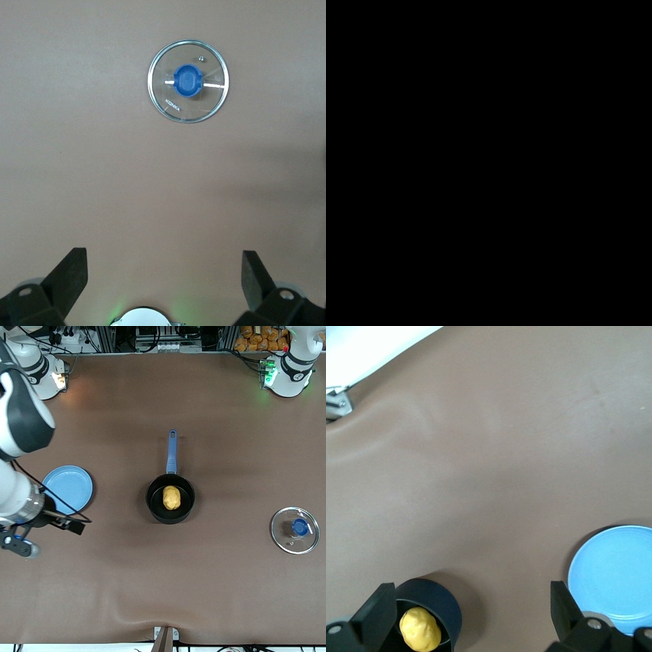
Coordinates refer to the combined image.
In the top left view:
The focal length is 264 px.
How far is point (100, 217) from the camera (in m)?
0.64
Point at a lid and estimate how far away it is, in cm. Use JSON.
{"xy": [187, 81], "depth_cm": 51.3}
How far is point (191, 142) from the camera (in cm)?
59.7
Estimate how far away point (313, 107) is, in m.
0.57
